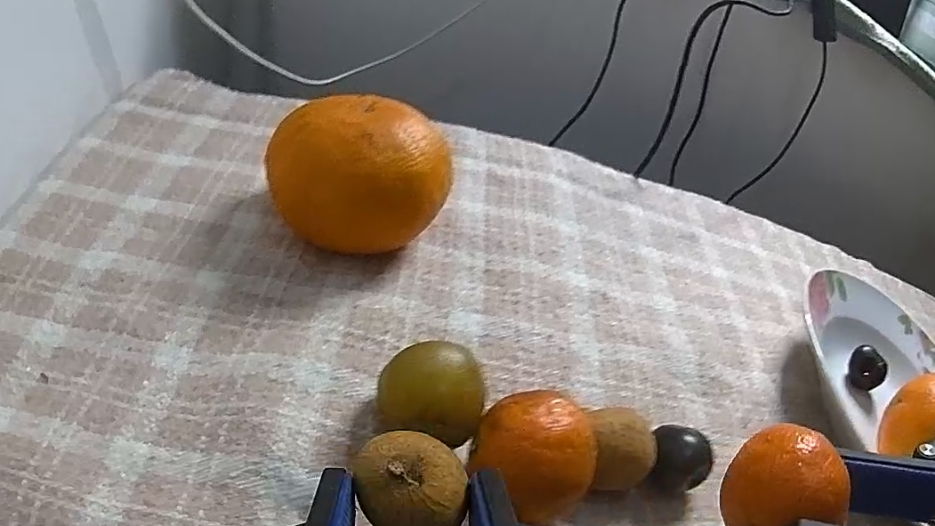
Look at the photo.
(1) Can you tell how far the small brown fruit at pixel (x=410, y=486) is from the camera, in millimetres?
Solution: Around 113 millimetres
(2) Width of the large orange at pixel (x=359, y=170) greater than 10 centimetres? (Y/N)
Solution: N
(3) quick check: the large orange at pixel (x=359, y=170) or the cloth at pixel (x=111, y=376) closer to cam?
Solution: The cloth
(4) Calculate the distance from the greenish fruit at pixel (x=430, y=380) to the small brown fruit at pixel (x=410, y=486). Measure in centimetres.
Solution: Around 4.3 centimetres
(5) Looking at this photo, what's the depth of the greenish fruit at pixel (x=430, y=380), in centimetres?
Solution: Around 15.1 centimetres
